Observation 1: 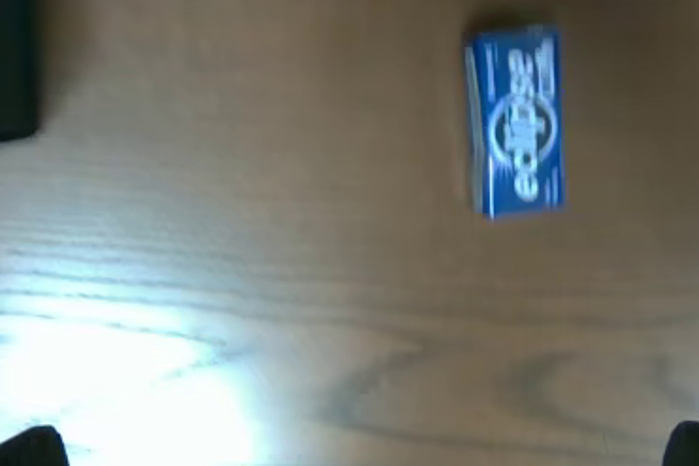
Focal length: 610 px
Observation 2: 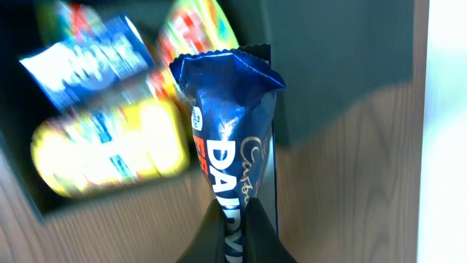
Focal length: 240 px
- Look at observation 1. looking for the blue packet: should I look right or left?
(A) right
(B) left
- A
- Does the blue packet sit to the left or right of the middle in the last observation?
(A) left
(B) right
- A
